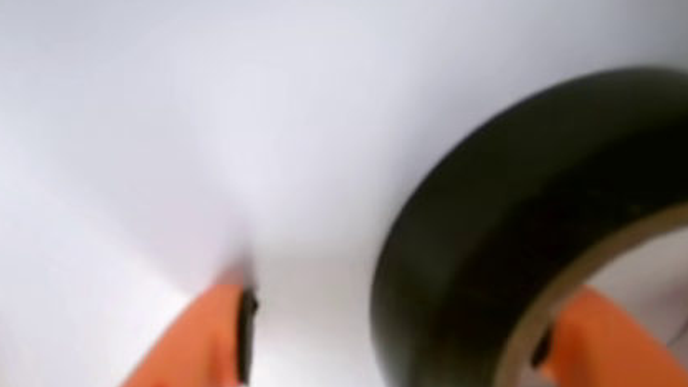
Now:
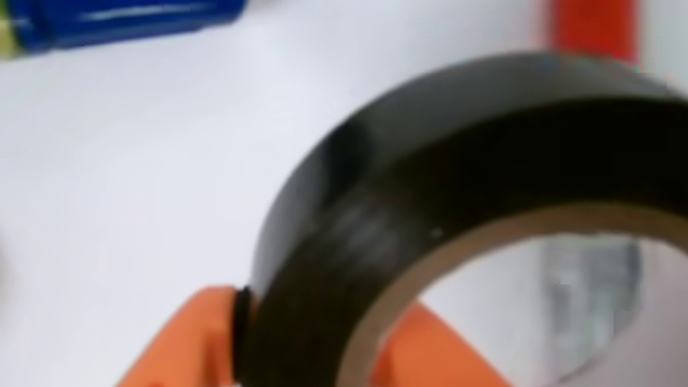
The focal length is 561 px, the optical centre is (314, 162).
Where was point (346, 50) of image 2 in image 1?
out of view
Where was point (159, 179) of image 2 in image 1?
[198, 76]
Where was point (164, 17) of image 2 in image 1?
out of view
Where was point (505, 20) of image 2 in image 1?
out of view
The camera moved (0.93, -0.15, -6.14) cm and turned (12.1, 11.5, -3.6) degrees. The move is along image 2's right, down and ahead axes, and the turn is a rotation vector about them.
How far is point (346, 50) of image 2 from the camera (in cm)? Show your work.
Same point in image 1: out of view, so can't triangulate
Depth by eye: about 11.8 cm
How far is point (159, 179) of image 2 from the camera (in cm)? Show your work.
Same point in image 1: (198, 76)
Lens distortion: small
Corrected for the turn = (198, 76) rotated by (-12.1, -11.5, 3.6) degrees = (78, 183)
Disparity in x = 78 - 159 = -81 px
Pixels from centre = 78 - 314 = -236 px
Depth = (focal length * move right - pixels from centre * move ahead) / disparity = (561 * 0.93 - (-236) * (-6.14)) / (-81) = (521.73 - 1449.04) / (-81) = -927.31 / (-81) = 11.4 cm
